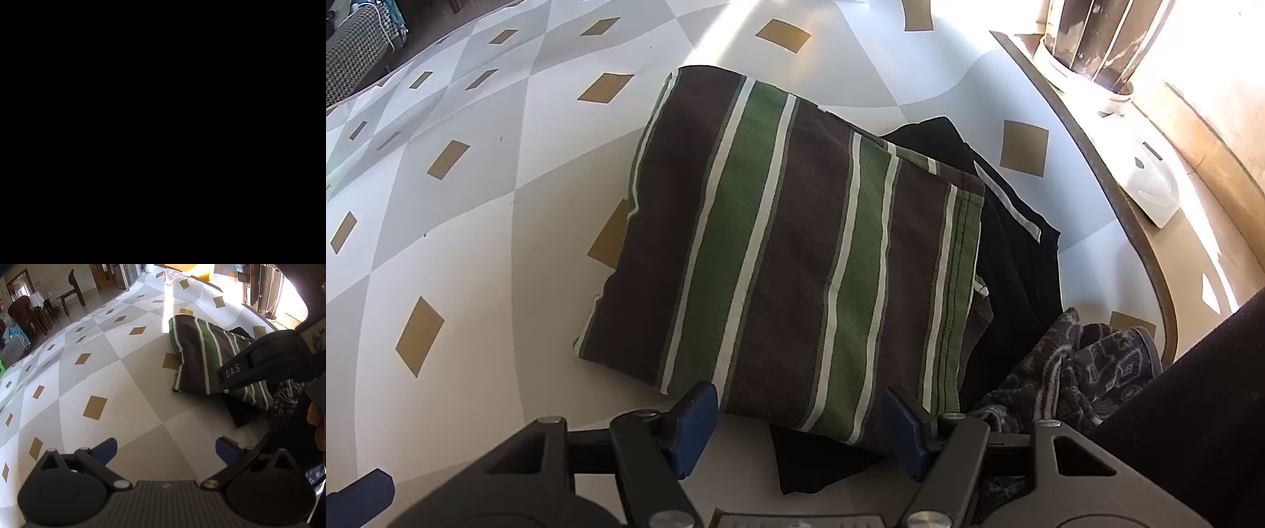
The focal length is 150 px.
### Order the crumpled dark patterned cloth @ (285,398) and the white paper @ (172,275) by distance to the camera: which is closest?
the crumpled dark patterned cloth

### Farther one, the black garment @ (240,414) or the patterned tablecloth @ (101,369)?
the patterned tablecloth

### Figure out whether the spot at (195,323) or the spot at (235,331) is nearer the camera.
the spot at (195,323)

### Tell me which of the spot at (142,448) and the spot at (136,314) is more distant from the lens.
the spot at (136,314)

